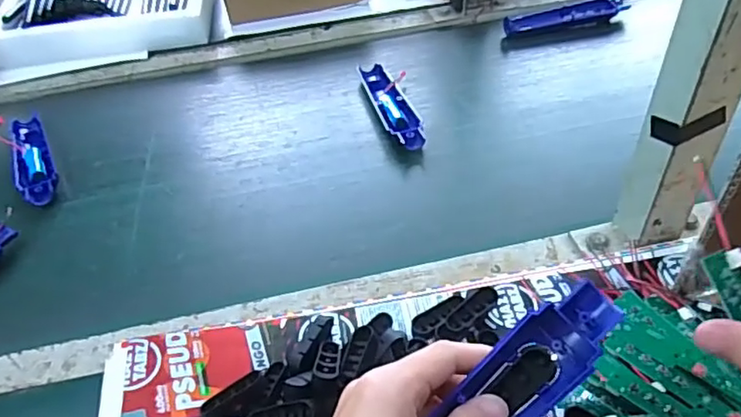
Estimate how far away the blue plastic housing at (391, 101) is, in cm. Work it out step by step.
Edge pixels: (375, 63), (411, 150)
Real span: about 10.7 cm
Span in pixels = sqrt((411 - 375)^2 + (150 - 63)^2) = 94 px
Focal length: about 600 px
Depth = focal length * real span / span in pixels = 600 * 10.7 / 94 = 68.3 cm
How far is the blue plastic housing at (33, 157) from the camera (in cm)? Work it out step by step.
Edge pixels: (16, 119), (44, 206)
Real span: about 9.9 cm
Span in pixels = sqrt((44 - 16)^2 + (206 - 119)^2) = 91 px
Depth = focal length * real span / span in pixels = 600 * 9.9 / 91 = 65.3 cm
